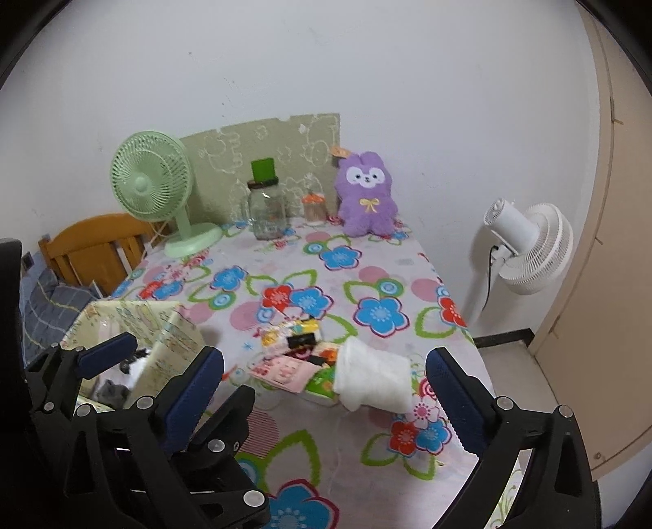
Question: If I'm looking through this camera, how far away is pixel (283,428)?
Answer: Estimated at 22.4 centimetres.

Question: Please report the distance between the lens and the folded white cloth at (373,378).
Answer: Its depth is about 22.5 centimetres.

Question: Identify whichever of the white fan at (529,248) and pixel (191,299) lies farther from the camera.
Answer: The white fan at (529,248), by depth.

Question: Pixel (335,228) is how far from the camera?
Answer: 60.3 centimetres.

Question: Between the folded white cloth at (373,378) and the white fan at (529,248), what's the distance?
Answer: Approximately 60.2 centimetres.

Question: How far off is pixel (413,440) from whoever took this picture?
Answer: Roughly 20.2 centimetres from the viewpoint.

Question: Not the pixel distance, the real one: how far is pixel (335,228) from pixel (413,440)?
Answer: About 49.5 centimetres.

